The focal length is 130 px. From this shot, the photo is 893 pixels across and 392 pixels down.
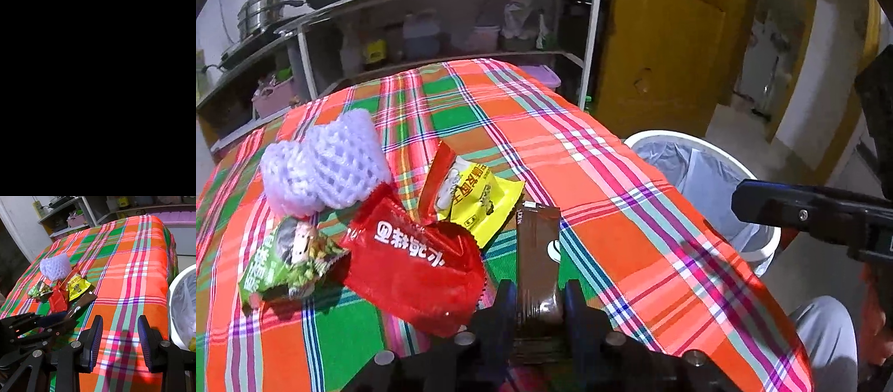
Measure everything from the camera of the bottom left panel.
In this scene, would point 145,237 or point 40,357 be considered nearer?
point 40,357

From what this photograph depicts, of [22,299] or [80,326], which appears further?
[22,299]

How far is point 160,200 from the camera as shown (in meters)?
0.80

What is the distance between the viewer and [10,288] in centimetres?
203.0

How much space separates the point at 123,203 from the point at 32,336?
1.27 meters

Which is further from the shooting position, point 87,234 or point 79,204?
point 79,204

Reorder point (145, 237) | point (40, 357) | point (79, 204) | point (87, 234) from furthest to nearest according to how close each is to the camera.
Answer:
point (79, 204) > point (87, 234) > point (145, 237) > point (40, 357)

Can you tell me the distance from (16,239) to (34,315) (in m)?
1.49

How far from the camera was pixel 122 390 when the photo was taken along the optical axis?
117 millimetres

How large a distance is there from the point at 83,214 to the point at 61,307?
3.325 ft

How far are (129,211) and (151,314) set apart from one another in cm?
125.5

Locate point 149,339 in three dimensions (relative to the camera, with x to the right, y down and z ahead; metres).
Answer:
(0.035, 0.032, 0.082)

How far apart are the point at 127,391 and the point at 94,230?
52.3 centimetres

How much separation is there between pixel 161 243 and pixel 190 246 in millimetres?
763

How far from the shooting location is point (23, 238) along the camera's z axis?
124.6cm

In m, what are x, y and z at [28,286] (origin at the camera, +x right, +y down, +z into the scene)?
(-0.248, -0.022, 0.420)

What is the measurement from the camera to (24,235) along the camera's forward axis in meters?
1.24

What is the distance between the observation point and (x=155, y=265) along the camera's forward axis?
21.7 centimetres

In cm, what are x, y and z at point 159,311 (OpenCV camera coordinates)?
(8.2, 2.5, 16.3)

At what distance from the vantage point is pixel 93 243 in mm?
410

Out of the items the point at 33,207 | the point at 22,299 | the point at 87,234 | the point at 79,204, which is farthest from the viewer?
the point at 33,207

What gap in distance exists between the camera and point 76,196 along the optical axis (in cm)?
86.2

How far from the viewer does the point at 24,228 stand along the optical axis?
1197 millimetres
